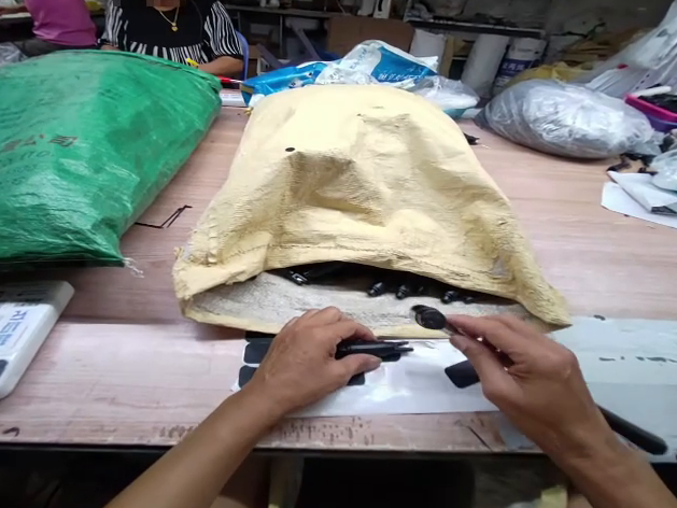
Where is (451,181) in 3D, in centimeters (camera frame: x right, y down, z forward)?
(15.7, -13.6, 45.9)

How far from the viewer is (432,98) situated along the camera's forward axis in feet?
2.916

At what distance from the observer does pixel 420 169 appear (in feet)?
1.568

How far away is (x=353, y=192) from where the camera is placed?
43.4 centimetres

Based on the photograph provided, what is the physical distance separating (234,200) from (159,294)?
0.176 meters

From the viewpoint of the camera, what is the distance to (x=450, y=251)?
0.463 meters

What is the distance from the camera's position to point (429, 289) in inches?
18.03

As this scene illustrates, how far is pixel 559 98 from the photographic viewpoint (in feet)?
2.596

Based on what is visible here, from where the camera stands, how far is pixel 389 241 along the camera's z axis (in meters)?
0.423

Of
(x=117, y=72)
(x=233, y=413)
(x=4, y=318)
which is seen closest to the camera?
(x=233, y=413)

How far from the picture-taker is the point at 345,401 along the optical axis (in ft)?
1.134

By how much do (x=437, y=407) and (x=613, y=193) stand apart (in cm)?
74.8

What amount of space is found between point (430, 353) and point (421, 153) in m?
0.343

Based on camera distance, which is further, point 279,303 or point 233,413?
point 279,303

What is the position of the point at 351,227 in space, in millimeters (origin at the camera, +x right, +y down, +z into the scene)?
(17, -47, 432)

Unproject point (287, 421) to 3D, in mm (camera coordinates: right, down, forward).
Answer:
(-46, 192, 325)

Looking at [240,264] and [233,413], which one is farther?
[240,264]

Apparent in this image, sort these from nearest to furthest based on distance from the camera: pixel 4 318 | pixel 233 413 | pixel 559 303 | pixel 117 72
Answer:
pixel 233 413 → pixel 4 318 → pixel 559 303 → pixel 117 72

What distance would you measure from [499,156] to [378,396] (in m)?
0.849

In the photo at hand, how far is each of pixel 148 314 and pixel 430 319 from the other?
31.0 cm

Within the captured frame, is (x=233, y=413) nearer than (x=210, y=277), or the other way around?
(x=233, y=413)

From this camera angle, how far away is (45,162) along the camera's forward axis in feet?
1.148

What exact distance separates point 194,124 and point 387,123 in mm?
410
